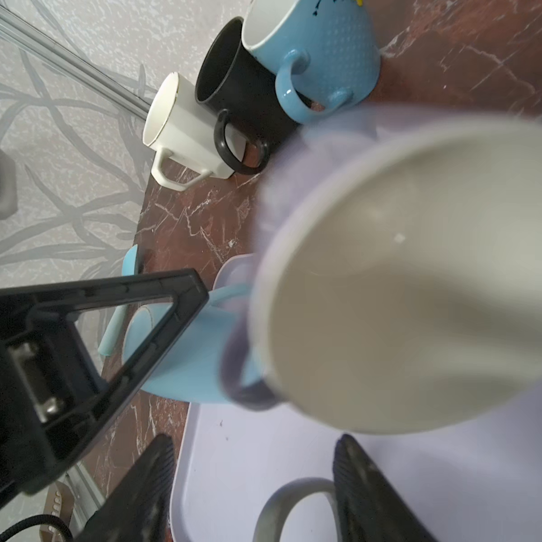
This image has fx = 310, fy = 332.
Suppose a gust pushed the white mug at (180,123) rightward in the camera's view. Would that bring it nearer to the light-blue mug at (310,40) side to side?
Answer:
yes
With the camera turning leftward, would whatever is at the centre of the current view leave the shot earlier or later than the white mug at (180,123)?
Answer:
earlier
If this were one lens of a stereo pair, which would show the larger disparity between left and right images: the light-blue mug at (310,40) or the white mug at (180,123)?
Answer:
the light-blue mug
